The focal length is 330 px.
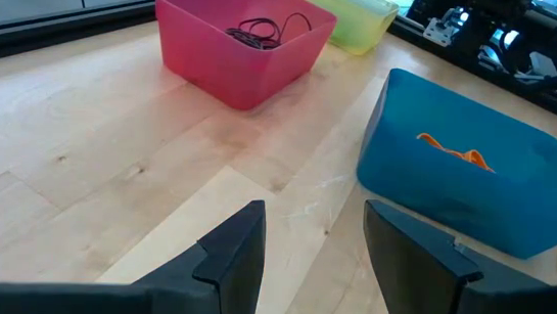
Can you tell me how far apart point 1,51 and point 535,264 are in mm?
484

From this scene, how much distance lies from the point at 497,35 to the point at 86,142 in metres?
0.710

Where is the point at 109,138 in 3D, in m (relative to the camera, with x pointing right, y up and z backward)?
(-0.125, 0.014, -0.248)

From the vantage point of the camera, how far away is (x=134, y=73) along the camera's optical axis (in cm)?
31.6

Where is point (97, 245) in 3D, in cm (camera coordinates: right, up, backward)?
(-10.2, -5.0, -18.7)

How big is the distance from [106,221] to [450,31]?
2.441 ft

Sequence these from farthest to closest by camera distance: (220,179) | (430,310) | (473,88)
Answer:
1. (473,88)
2. (220,179)
3. (430,310)

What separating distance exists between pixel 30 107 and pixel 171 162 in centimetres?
11.3

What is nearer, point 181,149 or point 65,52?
point 181,149

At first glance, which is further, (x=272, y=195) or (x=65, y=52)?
(x=65, y=52)

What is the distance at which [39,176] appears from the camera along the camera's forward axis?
209 millimetres

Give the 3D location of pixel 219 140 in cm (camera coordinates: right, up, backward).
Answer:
(-5.0, 1.4, -28.0)

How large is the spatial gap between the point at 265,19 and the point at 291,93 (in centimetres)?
13.9

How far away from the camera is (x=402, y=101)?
347 millimetres

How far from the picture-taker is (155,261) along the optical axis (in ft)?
0.624

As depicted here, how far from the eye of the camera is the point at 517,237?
0.263 meters

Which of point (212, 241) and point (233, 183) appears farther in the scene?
point (233, 183)

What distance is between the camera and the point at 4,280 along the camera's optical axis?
0.163 meters

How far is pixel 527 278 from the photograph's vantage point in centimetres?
5.9

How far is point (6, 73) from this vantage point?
268 mm

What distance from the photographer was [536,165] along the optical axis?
329 millimetres

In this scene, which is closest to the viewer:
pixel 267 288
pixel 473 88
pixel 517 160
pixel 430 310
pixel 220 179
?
pixel 430 310

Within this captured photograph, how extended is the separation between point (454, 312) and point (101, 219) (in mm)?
198
